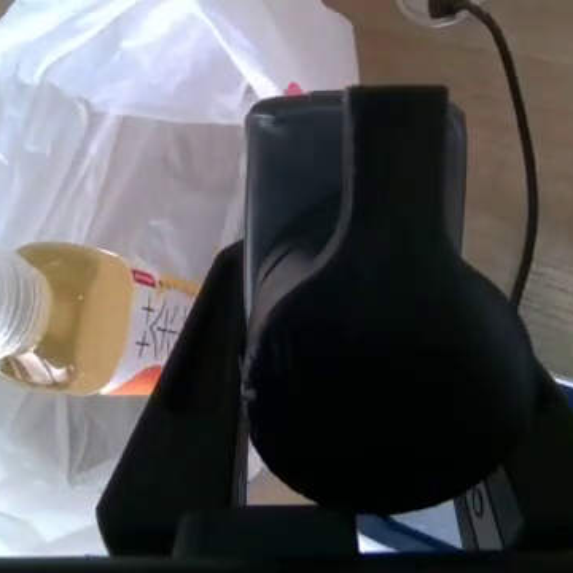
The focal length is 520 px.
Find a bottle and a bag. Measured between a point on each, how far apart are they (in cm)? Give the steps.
Bottle: at (50, 309), depth ≈ 18.5 cm
Bag: at (85, 144), depth ≈ 30.0 cm
Difference in the image plane ≈ 9.6 cm
Depth difference = 30.0 − 18.5 = 11.5 cm
Distance = √(difference in the image plane² + depth difference²) = √(9.6² + 11.5²) = 15.0 cm
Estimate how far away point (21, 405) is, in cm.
33.0
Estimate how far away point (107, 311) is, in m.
0.203
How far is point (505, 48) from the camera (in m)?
0.315
